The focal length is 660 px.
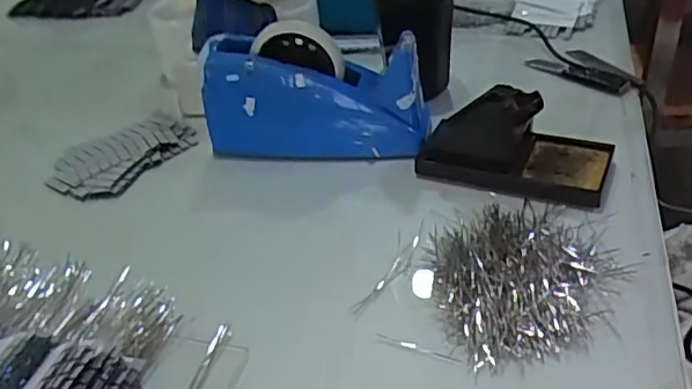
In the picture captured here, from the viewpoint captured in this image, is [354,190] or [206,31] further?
[206,31]

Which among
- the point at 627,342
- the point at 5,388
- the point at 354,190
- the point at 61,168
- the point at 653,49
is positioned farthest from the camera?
the point at 653,49

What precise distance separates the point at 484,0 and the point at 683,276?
0.508m

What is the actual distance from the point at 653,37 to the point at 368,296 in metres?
1.033

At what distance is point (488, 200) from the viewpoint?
560mm

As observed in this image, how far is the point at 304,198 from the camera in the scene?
23.38 inches

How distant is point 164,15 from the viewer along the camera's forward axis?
0.728 m

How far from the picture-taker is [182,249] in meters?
0.557

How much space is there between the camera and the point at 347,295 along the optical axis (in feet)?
1.581

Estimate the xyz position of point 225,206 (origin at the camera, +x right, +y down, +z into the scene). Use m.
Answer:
(-0.108, 0.011, 0.588)

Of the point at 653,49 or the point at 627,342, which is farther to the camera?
the point at 653,49

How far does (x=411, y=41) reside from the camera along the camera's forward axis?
601mm

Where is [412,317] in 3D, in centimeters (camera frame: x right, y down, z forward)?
(4.7, 8.7, 46.6)

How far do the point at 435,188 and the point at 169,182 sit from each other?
0.252 meters

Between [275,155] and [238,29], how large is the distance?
136mm

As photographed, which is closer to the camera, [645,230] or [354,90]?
[645,230]

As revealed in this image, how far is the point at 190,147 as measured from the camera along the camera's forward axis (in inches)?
26.41

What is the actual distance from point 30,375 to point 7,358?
0.69 inches

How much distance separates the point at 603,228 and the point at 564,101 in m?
0.181

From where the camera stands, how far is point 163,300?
0.468 meters

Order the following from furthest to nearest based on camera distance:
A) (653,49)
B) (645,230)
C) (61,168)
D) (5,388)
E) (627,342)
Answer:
1. (653,49)
2. (61,168)
3. (645,230)
4. (627,342)
5. (5,388)

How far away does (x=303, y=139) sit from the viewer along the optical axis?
624 millimetres

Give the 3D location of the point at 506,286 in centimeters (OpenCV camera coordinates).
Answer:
(11.4, 6.6, 46.9)
